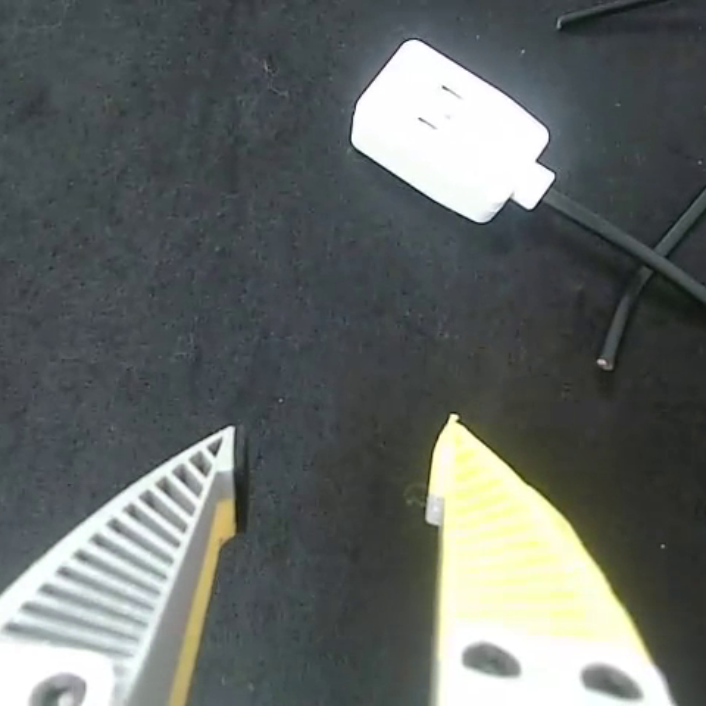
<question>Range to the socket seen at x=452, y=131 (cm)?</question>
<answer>approximately 18.0 cm</answer>
